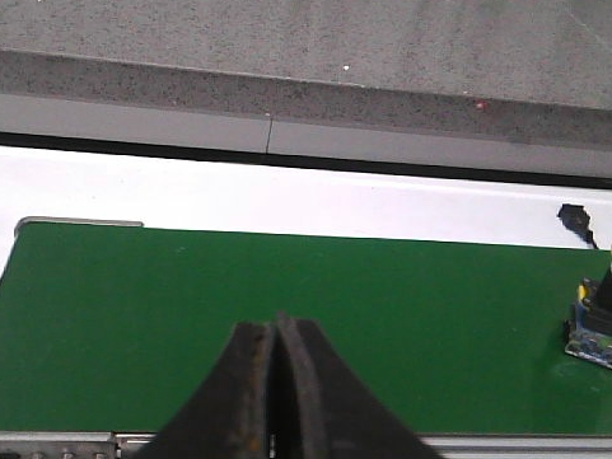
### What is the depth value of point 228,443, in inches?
That's 2.8 in.

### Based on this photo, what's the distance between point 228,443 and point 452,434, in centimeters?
I'd say 28.4 cm.

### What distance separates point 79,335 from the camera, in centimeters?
I'd say 33.5 cm.

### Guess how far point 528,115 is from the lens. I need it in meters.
Point 528,115 sits about 0.598 m away.

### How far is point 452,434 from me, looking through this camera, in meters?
It's about 0.329 m away.

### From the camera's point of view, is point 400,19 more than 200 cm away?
Nope

